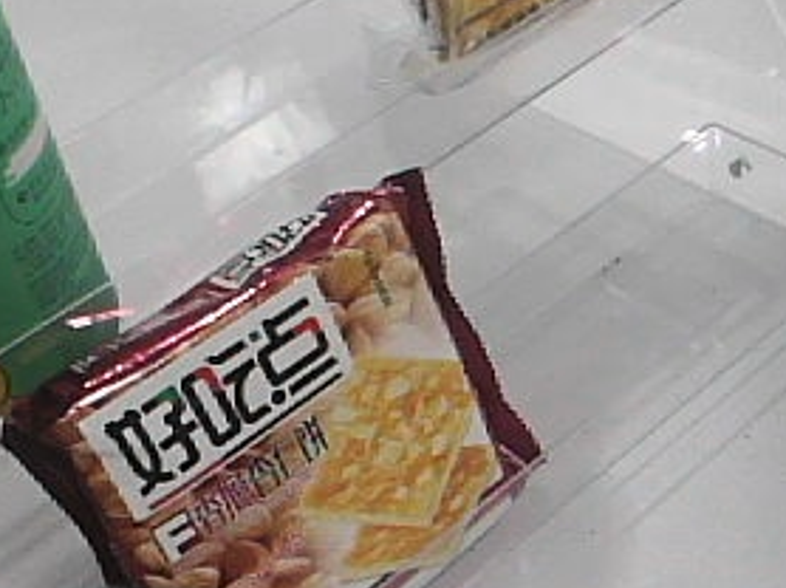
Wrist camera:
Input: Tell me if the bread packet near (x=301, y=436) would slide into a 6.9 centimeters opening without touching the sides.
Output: no
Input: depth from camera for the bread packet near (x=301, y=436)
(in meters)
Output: Maybe 0.410 meters.
